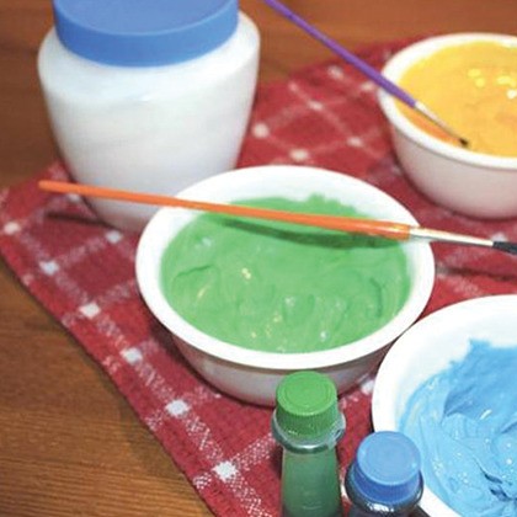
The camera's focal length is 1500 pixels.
Input: Can you estimate how wide the bowl with green paint at (281,281) actually is?
[1] 0.7 in
[2] 1.3 in
[3] 4.5 in
[4] 2.4 in
Output: 3
Input: Please work out how wide the green bottle cap at (307,404) is.
Output: 0.8 in
Input: Could a parallel gripper set to 7.5 in close around the white bowl at (268,364)?
[1] No
[2] Yes
Output: 2
